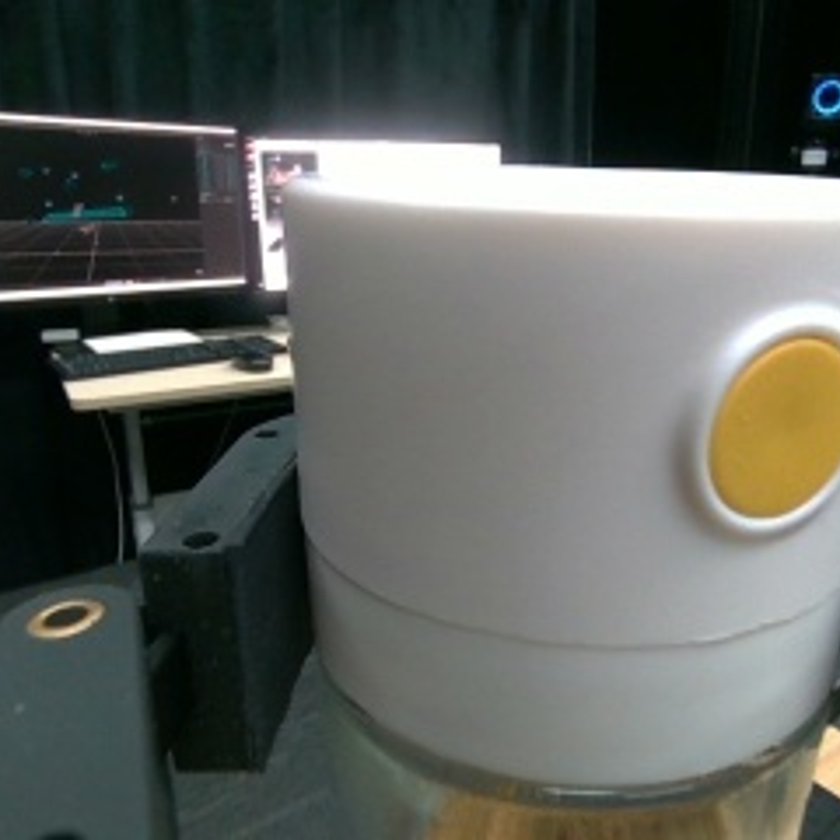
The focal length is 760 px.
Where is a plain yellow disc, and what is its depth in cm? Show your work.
Location: (785, 425)
Opposite edges: (743, 512), (829, 339)
Span in the image = √((829 - 743)² + (512 - 339)²) = 193 px
Physical span ≈ 1.5 cm
Depth = focal length · physical span / span in the image = 760 · 1.5 / 193 = 5.9 cm
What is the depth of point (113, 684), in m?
0.06
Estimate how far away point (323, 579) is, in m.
0.08
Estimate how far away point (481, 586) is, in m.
0.07
